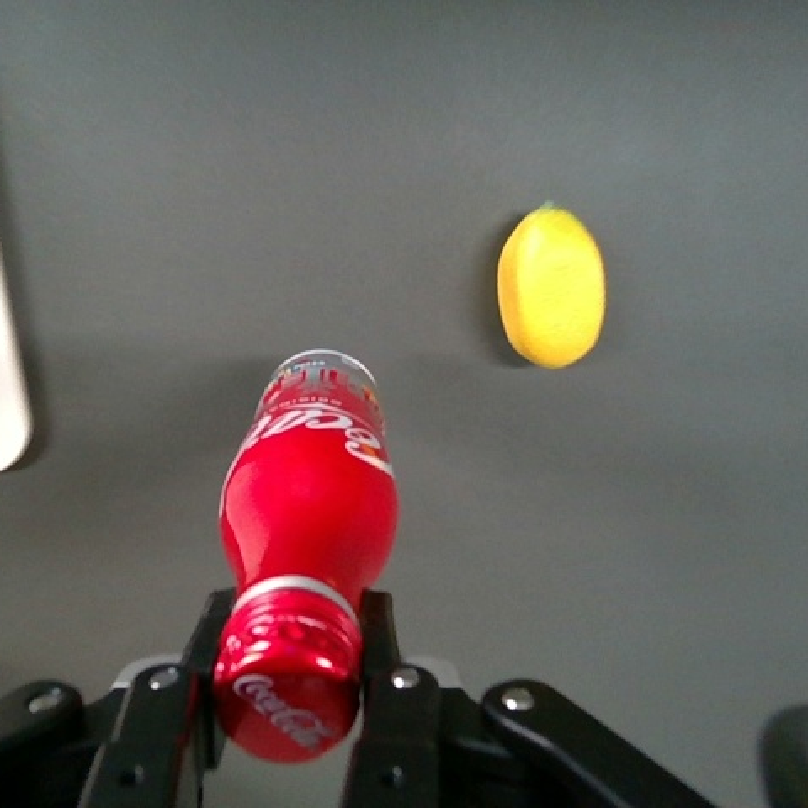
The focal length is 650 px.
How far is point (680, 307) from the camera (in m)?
0.38
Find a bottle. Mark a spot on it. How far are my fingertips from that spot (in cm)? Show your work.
Where the fingertips would meet: pixel (291, 627), depth ~ 15.5 cm
Bottle: pixel (305, 505), depth ~ 16.0 cm
Ahead = object depth - fingertip depth = 16.0 - 15.5 = 0.5 cm
Right of the fingertips ~ 0.3 cm
Down from the fingertips ~ -2.8 cm
Total distance = sqrt(ahead**2 + right**2 + down**2) = sqrt(0.5**2 + 0.3**2 + (-2.8)**2) = 2.9 cm
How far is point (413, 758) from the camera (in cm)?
8.2
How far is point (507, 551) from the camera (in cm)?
41.9
